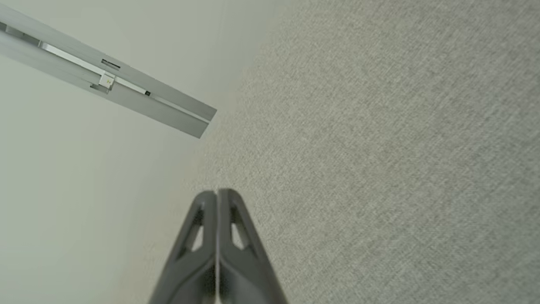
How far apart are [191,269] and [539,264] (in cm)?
12.9

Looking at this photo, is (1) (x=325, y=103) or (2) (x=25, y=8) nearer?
(1) (x=325, y=103)

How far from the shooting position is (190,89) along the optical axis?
2.493 ft

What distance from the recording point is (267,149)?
307 millimetres

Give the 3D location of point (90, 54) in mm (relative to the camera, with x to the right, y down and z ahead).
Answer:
(-334, -184, 672)

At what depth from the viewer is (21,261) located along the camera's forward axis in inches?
33.93

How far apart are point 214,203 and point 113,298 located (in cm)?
50.4

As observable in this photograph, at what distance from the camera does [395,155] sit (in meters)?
0.206

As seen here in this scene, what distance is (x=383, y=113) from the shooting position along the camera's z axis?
0.225 metres

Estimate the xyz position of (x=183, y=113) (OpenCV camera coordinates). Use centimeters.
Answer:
(-18.1, -8.2, 77.9)

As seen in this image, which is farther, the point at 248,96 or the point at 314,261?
the point at 248,96

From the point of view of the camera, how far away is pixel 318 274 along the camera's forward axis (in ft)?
0.703

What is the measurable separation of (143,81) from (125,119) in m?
0.091

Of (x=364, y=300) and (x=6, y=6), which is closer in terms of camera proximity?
(x=364, y=300)

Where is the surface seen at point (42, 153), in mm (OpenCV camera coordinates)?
(-482, 2, 741)

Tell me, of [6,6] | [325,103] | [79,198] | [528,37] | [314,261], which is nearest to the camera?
[528,37]

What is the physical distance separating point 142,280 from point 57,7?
500 mm

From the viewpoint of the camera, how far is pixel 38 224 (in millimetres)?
822

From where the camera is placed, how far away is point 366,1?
0.928 feet

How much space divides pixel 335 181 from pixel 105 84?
614 mm

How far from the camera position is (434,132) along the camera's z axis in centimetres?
19.5

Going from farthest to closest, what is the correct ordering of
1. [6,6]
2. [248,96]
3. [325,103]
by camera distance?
[6,6], [248,96], [325,103]
